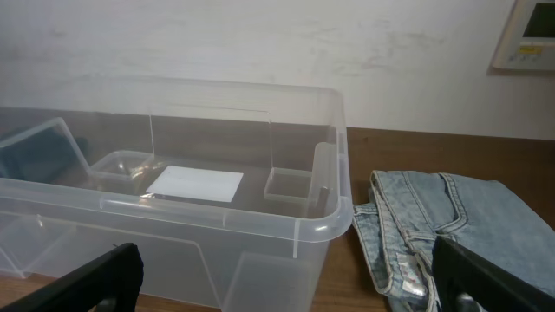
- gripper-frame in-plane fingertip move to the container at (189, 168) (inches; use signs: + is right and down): -5.4, 5.3
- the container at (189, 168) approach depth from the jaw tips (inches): 12.7
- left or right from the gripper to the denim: right
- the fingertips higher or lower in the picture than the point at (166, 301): higher
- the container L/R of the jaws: left
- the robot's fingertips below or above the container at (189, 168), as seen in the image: below
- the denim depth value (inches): 13.1
